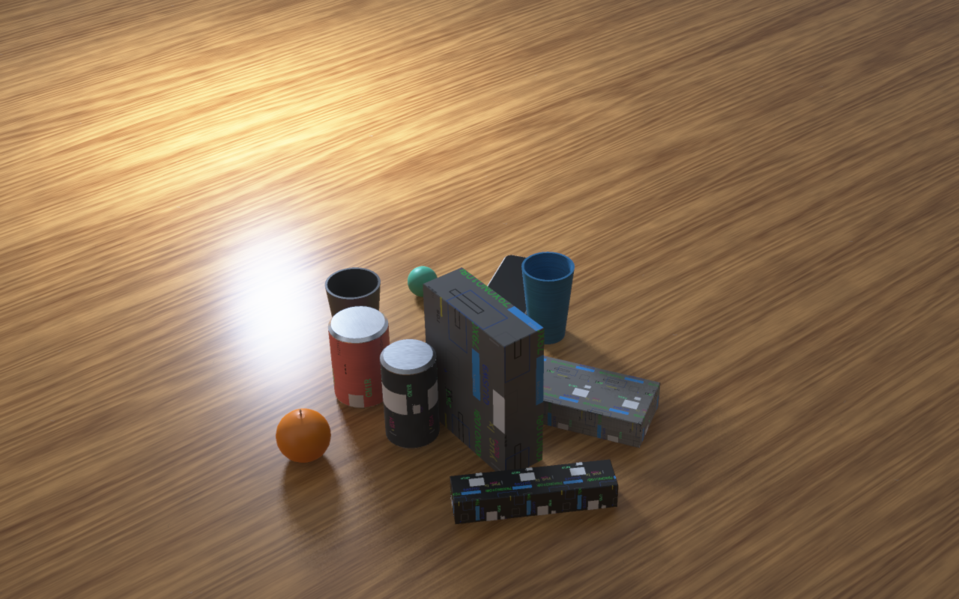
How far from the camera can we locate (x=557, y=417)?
5.287ft

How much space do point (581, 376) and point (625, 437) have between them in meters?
0.101

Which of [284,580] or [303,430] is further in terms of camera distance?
[303,430]

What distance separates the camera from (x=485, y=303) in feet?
4.924

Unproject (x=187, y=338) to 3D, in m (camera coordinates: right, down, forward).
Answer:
(-0.393, 0.053, 1.783)

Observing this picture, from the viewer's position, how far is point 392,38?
8.407ft

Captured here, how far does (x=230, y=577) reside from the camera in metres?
1.431

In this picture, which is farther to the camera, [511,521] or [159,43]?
[159,43]

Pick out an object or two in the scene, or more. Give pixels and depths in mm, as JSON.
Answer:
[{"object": "box", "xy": [533, 491], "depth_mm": 1482}]

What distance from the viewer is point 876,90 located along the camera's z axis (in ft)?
7.697

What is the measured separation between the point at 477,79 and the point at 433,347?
3.132 ft

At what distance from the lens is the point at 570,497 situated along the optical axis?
1.490 meters

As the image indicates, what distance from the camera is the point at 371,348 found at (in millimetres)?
1604

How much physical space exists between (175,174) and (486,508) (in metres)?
0.941

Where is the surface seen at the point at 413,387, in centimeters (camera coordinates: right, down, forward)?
(-7.7, 10.2, 153.5)

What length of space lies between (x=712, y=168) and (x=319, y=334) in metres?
0.733

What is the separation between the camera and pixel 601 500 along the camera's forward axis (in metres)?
1.499

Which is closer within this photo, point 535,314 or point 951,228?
point 535,314
